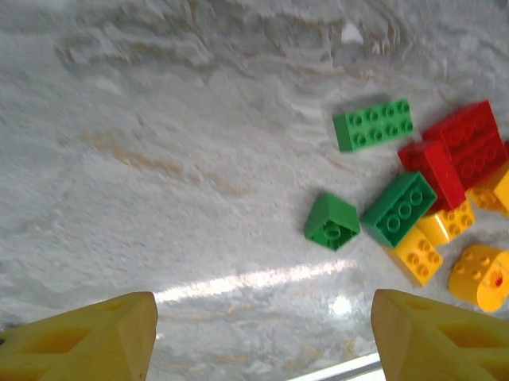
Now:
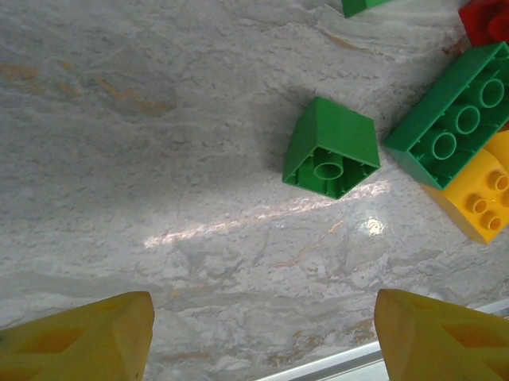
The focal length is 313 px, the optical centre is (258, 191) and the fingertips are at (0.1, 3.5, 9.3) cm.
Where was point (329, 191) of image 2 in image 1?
[331, 246]
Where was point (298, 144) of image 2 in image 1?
[315, 217]
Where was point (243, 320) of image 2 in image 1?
[272, 333]
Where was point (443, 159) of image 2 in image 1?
[393, 232]
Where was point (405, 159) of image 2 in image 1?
[372, 231]
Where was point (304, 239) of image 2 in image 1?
[313, 277]
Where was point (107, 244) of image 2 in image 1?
[197, 271]
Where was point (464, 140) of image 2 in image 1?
[404, 221]
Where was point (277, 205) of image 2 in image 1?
[299, 253]
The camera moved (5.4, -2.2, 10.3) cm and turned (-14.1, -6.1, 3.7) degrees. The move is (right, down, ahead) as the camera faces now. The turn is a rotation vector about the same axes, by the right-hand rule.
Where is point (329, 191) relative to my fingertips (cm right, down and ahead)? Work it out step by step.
In image 1: (331, 246)
Lens distortion: small
Corrected for the turn = (331, 246) rotated by (14.1, 6.1, -3.7) degrees = (367, 163)
Shift in x = 367 - 329 = 38 px
Pixels from centre = 367 - 258 = 109 px
Depth = (focal length * move right - pixels from centre * move ahead) / shift = (313 * 5.4 - 109 * 10.3) / 38 = (1690.2 - 1122.7) / 38 = 567.5 / 38 = 14.9 cm
Right of the camera = (x - centre x) * depth / focal length = (329 - 258) * 14.9 / 313 = 3.4 cm
Down from the camera = (y - centre y) * depth / focal length = (191 - 191) * 14.9 / 313 = 0.0 cm
Offset = (right, down, depth) - fingertips = (3.4, 0.0, 14.9) - (0.1, 3.5, 9.3) = (3.3, -3.5, 5.6) cm
Would the fingertips close on that exact spot? no
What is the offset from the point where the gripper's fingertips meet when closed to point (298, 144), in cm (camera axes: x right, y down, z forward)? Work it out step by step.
In image 1: (315, 217)
Lens distortion: small
Corrected for the turn = (315, 217) rotated by (14.1, 6.1, -3.7) degrees = (350, 134)
Shift in x = 350 - 298 = 52 px
Pixels from centre = 350 - 258 = 92 px
Depth = (focal length * move right - pixels from centre * move ahead) / shift = (313 * 5.4 - 92 * 10.3) / 52 = (1690.2 - 947.6) / 52 = 742.6 / 52 = 14.3 cm
Right of the camera = (x - centre x) * depth / focal length = (298 - 258) * 14.3 / 313 = 1.8 cm
Down from the camera = (y - centre y) * depth / focal length = (144 - 191) * 14.3 / 313 = -2.1 cm
Offset = (right, down, depth) - fingertips = (1.8, -2.1, 14.3) - (0.1, 3.5, 9.3) = (1.7, -5.6, 5.0) cm
Would the fingertips close on that exact spot? no
